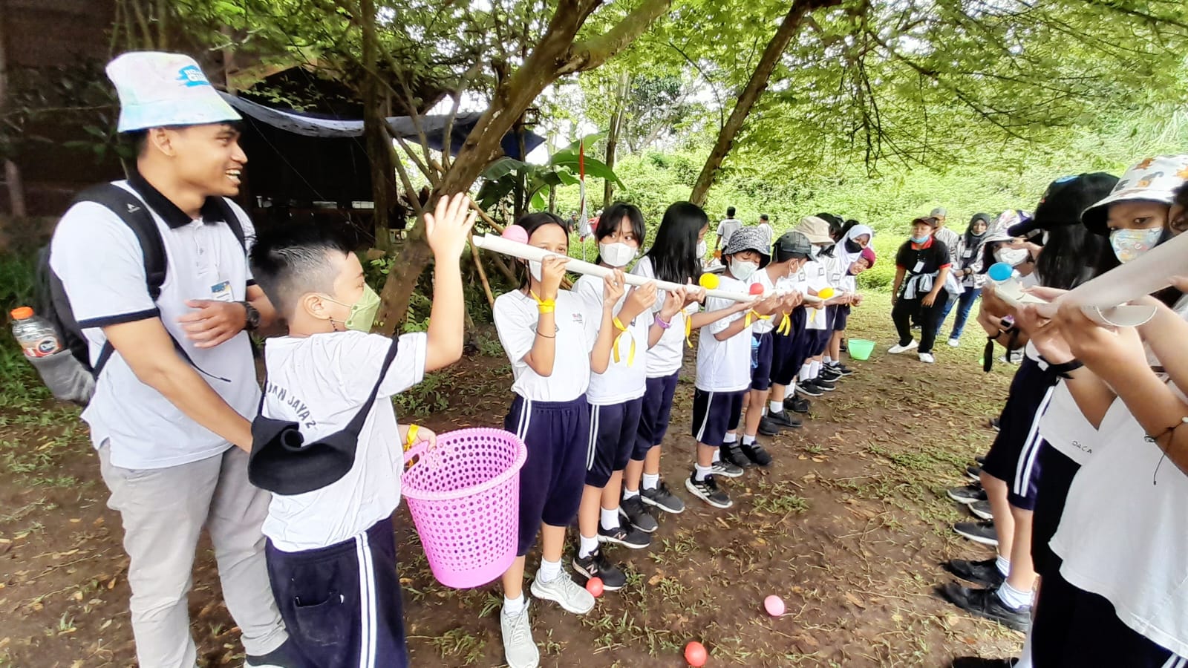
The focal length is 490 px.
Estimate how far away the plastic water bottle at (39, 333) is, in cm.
148.3
